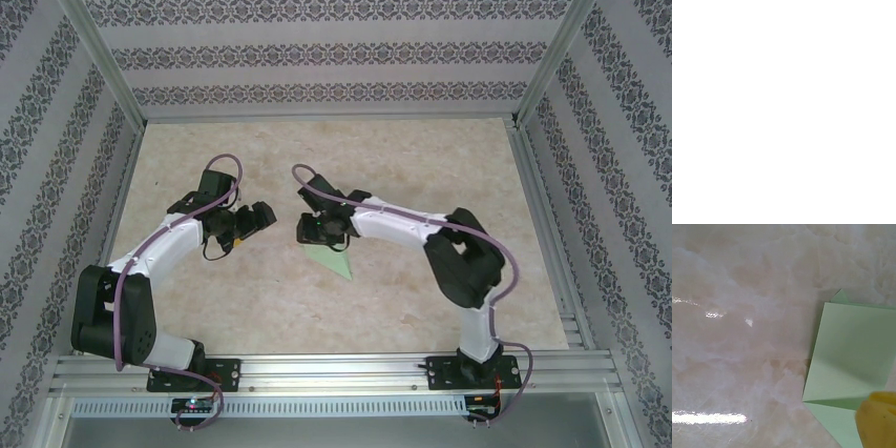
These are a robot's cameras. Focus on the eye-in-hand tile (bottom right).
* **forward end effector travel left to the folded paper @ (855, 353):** 107 mm
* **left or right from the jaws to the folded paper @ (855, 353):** Right
